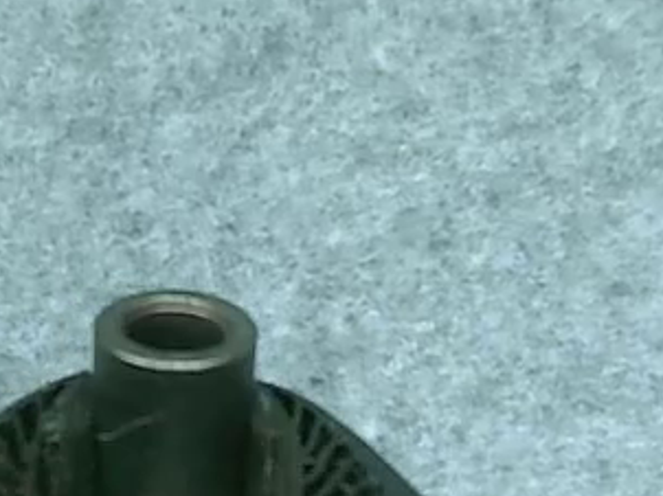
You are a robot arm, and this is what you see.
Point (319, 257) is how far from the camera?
0.165 m
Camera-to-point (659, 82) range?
0.171 m
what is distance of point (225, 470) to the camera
0.118 m
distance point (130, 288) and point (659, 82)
0.095 m
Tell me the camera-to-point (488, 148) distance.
0.168 m
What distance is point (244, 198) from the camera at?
0.164 m
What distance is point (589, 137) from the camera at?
0.170 m
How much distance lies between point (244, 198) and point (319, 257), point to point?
0.016 m
